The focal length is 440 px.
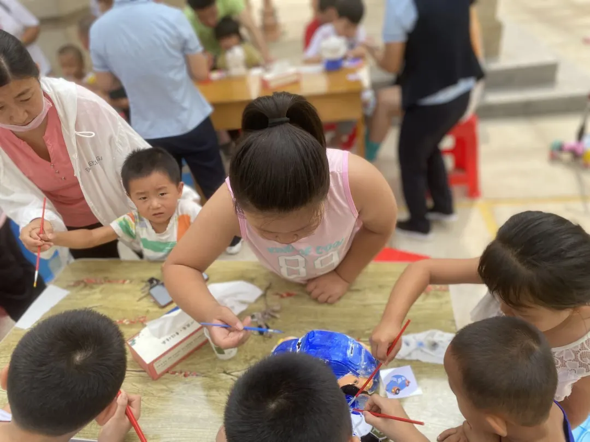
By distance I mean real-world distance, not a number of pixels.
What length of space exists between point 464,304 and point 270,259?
57.3 inches

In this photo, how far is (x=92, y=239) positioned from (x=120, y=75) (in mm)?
1098

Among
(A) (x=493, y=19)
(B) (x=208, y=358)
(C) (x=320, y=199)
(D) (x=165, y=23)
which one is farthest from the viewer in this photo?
(A) (x=493, y=19)

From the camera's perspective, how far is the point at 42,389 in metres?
0.84

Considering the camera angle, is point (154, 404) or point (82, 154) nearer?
point (154, 404)

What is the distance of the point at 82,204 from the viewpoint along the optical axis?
1.64 meters

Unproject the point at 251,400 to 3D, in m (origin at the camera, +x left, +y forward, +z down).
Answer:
(0.07, 0.67, 0.28)

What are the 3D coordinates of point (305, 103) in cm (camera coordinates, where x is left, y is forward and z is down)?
(-2, 104, -28)

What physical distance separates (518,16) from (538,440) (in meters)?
6.45

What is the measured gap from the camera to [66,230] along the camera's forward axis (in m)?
1.54

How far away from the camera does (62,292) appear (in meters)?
1.48

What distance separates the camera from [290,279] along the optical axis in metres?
1.41

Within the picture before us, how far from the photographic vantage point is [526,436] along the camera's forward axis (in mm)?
865

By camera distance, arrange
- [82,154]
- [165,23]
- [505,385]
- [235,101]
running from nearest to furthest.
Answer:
[505,385], [82,154], [165,23], [235,101]

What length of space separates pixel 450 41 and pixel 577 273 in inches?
65.6

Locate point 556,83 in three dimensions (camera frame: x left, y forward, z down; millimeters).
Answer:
(-2493, 4191, -1311)

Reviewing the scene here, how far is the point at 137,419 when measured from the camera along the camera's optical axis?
1072mm

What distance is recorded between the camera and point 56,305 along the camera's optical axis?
1.43 m

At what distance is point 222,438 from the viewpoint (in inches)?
37.6

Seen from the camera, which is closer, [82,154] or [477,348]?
[477,348]

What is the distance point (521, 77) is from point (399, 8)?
2.62 metres

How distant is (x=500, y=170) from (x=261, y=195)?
10.1ft

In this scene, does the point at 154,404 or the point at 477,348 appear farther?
the point at 154,404
